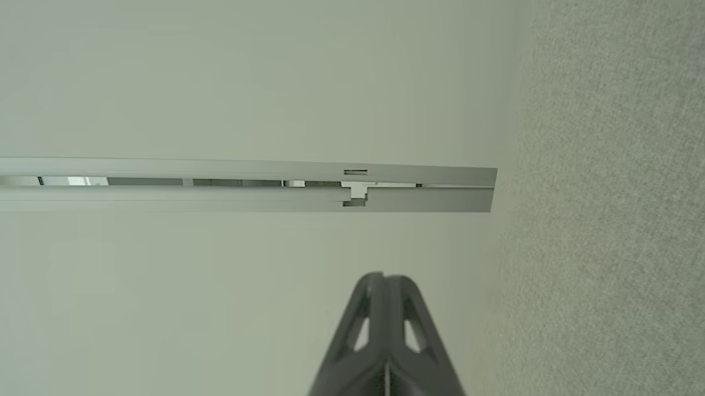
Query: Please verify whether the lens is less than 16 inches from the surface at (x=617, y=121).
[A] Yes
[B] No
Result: [A] Yes
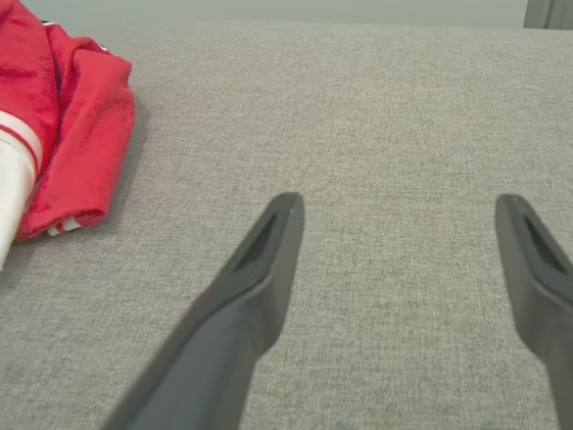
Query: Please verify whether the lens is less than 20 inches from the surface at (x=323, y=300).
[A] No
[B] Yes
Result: [B] Yes
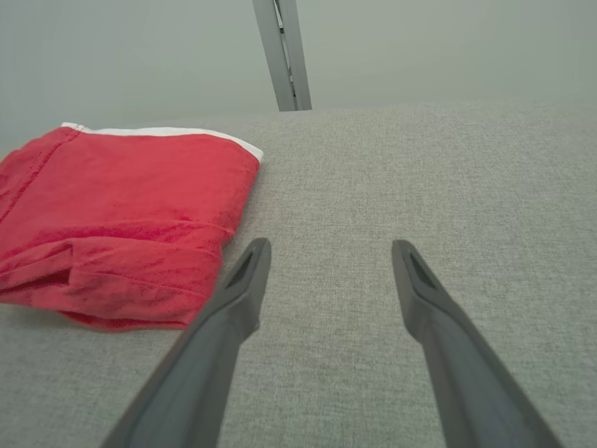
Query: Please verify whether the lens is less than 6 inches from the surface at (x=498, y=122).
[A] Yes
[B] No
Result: [B] No
